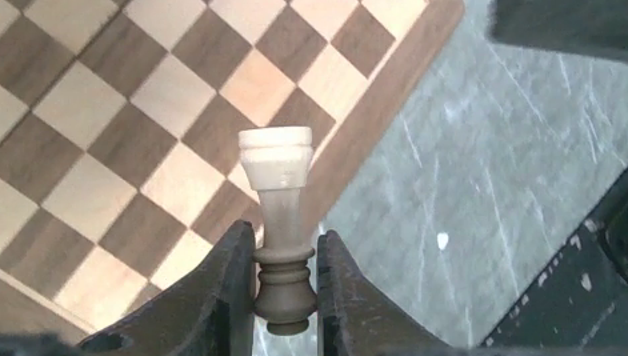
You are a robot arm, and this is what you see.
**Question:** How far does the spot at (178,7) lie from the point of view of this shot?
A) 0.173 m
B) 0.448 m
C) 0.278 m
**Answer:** C

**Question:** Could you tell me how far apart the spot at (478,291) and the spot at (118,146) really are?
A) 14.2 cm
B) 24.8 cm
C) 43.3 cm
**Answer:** B

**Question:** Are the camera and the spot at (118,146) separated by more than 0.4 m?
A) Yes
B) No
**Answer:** B

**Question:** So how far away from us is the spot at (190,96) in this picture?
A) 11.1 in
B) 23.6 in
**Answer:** A

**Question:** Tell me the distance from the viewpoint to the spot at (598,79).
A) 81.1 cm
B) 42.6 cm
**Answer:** B

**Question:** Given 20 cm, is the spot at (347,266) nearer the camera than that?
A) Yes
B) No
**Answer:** A

